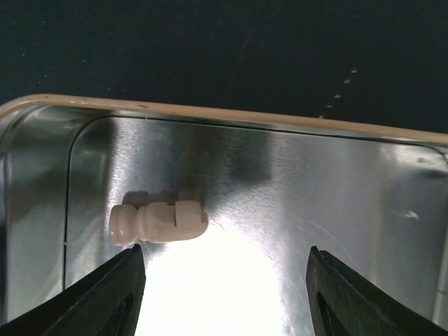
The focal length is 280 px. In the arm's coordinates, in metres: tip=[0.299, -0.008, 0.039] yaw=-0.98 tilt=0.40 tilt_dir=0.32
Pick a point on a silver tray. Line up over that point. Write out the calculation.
Silver tray: pixel (287, 185)
Spot straight below the gripper: (219, 236)
Gap right in the image ≈ 0.031 m
Gap up in the image ≈ 0.023 m
Image right, in the arm's axes = (cos(yaw), sin(yaw)) = (cos(-0.98), sin(-0.98)) = (0.557, -0.830)
Image up, in the arm's axes = (-sin(yaw), cos(yaw)) = (0.830, 0.557)
Move = gap right × image right + gap up × image up = 0.031 × (0.557, -0.830) + 0.023 × (0.830, 0.557) = (0.036, -0.013) m
New position = tip + move = (0.299, -0.008) + (0.036, -0.013) = (0.335, -0.021) m
Length of the move = √(0.036² + (-0.013)²) = 0.038 m
Lined up to begin with (within 0.02 m)? 0.038 ≥ 0.02, so no
